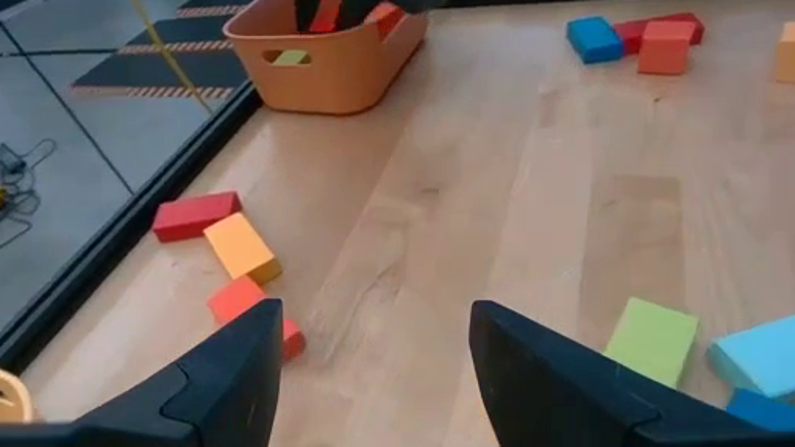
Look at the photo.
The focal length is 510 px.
Assuming grippers parked at each side edge of the image and the closer one picks things up, will the left gripper pick up the green bar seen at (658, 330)?
(1) no
(2) yes
1
If the gripper needs to reach the dark blue block seen at (766, 411), does it go left or right from the camera's viewpoint?
(1) right
(2) left
1
In top-left-origin pixel coordinates, is the y of the green bar minus the y of the orange block seen at (667, 35) negative or positive?
(1) negative
(2) positive
2
When handing tools across in bottom-to-top image order, which of the green bar or the dark blue block seen at (766, 411) passes over last?
(1) the green bar
(2) the dark blue block
1
A robot reported the orange block seen at (667, 35) as the more distant object compared with the green bar. Was that report accurate?
(1) no
(2) yes
2
Which half of the photo could you skip when looking for the small light-blue block seen at (595, 41), right or left?
(1) left
(2) right
1
